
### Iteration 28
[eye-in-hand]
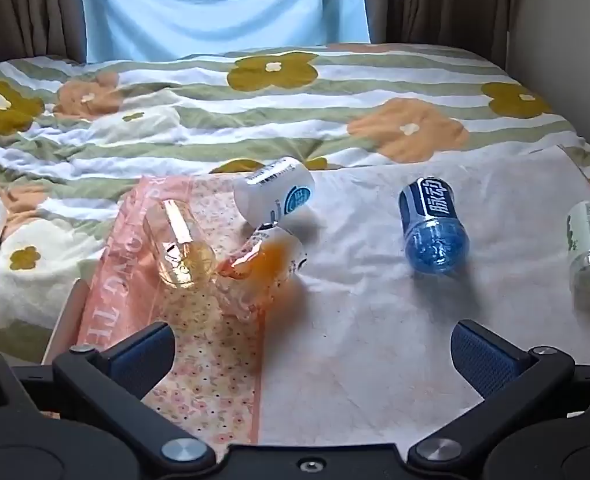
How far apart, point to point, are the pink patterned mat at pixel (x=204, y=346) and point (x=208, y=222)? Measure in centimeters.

16.9 centimetres

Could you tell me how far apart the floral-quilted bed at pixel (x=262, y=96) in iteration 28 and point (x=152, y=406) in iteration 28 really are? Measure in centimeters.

91.8 centimetres


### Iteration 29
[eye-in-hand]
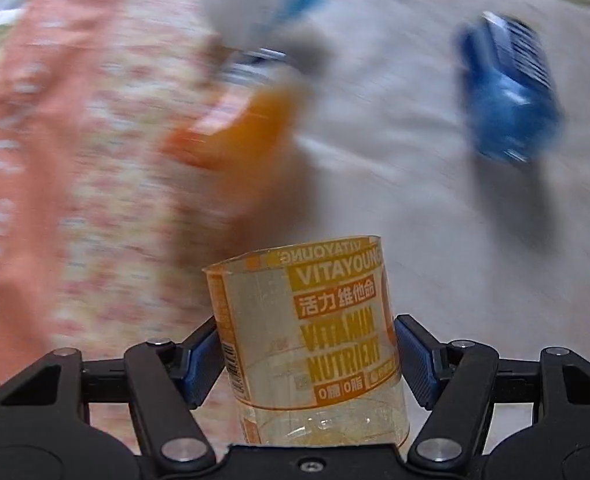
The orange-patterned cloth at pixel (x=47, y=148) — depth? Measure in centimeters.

23.9 centimetres

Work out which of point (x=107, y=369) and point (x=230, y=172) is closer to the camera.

point (x=107, y=369)

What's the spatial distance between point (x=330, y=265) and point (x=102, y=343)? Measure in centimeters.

15.9 centimetres

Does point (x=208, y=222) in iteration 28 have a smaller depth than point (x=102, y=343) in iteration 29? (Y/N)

N

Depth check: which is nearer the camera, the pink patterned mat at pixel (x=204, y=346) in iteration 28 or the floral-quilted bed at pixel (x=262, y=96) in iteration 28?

the pink patterned mat


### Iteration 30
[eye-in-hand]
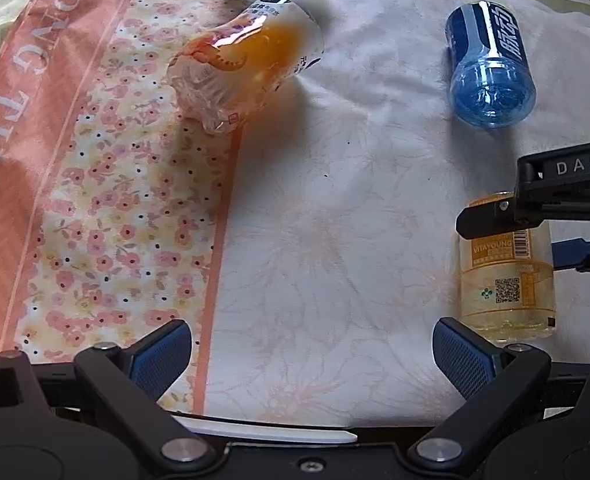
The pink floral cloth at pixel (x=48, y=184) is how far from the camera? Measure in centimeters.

22.4 centimetres

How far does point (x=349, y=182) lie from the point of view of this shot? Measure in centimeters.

26.6 centimetres

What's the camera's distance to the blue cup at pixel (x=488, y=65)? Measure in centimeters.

25.6 centimetres

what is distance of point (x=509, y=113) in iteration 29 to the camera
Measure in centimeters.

23.1 centimetres

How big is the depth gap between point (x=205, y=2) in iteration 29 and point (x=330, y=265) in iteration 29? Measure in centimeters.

13.3 centimetres

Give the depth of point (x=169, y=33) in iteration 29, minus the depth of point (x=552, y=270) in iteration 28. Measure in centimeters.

-14.1 centimetres

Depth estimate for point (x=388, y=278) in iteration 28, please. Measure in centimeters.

42.5 centimetres

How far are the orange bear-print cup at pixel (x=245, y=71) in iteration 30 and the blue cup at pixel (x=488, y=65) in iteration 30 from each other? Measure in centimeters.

16.6 centimetres

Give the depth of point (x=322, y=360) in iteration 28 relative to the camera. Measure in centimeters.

36.4 centimetres

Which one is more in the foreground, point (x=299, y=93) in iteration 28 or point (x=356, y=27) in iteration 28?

point (x=299, y=93) in iteration 28

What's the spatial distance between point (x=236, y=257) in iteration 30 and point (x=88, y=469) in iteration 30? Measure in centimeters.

18.5 centimetres

